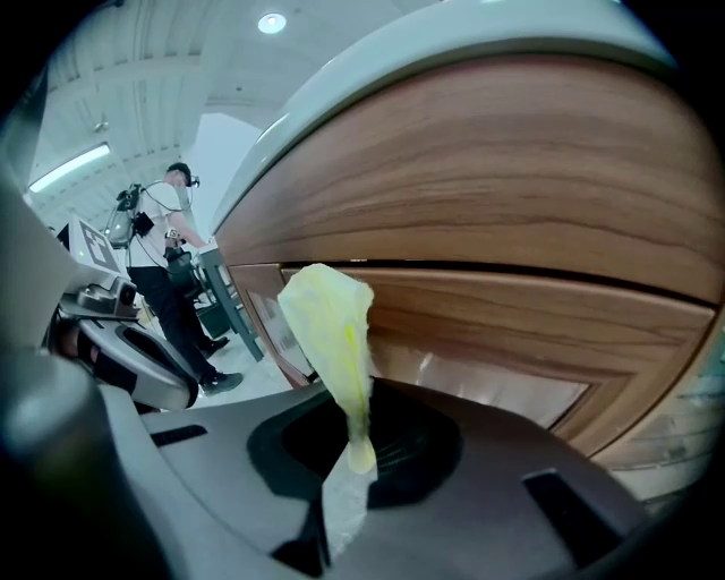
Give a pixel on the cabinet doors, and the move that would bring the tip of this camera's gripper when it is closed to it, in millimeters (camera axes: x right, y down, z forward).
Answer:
(500,329), offset (62, -38, -50)

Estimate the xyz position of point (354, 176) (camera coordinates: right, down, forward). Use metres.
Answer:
(-0.003, -0.049, 0.065)

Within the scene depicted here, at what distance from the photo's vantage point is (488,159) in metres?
0.036

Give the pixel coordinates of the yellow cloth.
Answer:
[329,329]

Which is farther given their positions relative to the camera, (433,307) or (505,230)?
(433,307)

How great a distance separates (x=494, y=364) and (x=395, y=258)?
0.069 m

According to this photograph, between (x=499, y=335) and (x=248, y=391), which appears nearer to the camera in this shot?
(x=499, y=335)

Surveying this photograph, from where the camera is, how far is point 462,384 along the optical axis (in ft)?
0.291

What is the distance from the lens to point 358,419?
3.57 inches

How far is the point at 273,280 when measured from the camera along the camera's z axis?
0.549ft

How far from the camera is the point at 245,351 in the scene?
3.702 ft

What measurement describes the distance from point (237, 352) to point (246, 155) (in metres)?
1.480

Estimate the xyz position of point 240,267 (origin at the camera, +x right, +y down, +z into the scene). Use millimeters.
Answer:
(-192, -39, 237)

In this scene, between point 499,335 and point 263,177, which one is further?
point 263,177

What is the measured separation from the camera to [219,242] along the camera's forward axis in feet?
0.900

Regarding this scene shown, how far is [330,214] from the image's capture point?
3.24 inches

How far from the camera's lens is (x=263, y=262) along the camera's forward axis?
6.52 inches

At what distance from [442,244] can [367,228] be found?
0.108ft

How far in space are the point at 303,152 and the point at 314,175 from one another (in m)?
0.015
